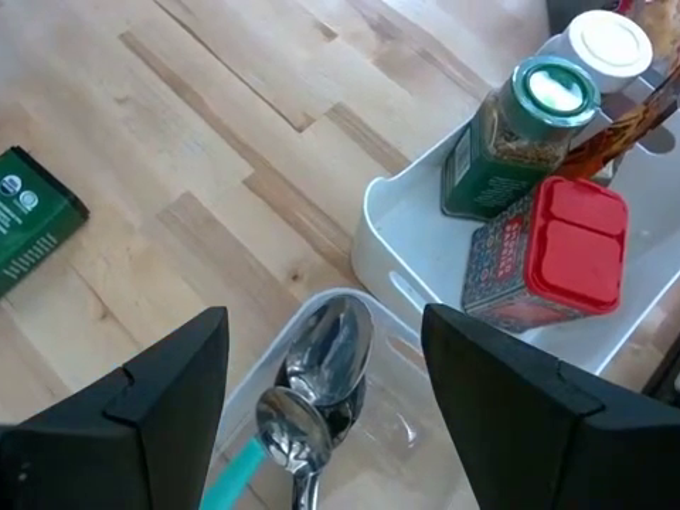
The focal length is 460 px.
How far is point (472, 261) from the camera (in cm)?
29.8
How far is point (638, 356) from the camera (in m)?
0.30
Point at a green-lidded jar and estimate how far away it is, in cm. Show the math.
Position in the image: (510, 149)
Endpoints: (461, 216), (571, 63)
Apparent size = √((571 − 461)² + (216 − 63)²) = 188 px
True size ≈ 10.7 cm
Depth = focal length × true size / apparent size = 460 × 10.7 / 188 = 26.2 cm
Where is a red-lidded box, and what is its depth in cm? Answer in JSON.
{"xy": [547, 250], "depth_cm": 22.0}
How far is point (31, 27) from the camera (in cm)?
34.5
